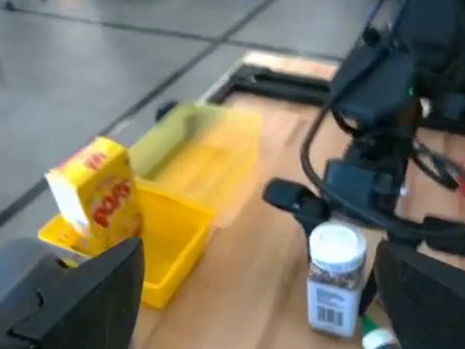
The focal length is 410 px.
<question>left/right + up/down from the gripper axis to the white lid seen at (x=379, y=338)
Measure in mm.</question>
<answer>Right 122 mm, down 187 mm.</answer>
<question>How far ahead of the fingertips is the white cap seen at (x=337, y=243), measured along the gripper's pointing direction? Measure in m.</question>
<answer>0.19 m.</answer>
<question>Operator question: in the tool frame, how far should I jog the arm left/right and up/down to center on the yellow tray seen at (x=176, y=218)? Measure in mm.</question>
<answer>Left 65 mm, down 138 mm.</answer>
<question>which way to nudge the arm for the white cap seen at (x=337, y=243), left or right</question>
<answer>Right.</answer>
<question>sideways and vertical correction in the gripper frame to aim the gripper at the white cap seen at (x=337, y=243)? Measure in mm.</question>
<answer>Right 79 mm, down 99 mm.</answer>
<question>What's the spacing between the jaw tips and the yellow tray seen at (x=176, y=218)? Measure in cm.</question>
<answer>36 cm.</answer>
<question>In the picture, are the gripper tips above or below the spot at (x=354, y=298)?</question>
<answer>Above.</answer>
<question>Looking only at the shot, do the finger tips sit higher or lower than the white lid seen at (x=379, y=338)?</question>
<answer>Higher.</answer>
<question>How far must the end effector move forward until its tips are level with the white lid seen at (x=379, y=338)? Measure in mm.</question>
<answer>188 mm.</answer>
